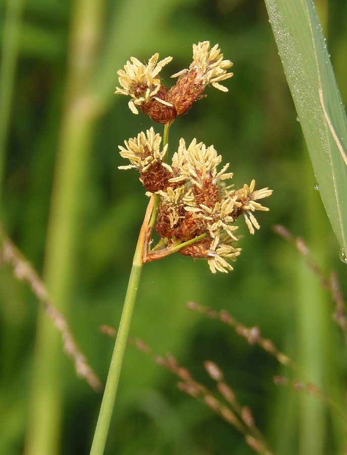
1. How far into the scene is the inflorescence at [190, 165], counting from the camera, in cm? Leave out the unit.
12.5
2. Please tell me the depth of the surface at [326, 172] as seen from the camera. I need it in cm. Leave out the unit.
12.2
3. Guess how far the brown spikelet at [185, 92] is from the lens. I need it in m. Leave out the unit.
0.129
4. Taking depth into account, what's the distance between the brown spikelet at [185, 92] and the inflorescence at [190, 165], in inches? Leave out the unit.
0.5
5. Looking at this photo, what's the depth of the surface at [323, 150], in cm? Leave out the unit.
12.3
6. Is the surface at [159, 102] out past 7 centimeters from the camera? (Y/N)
Y
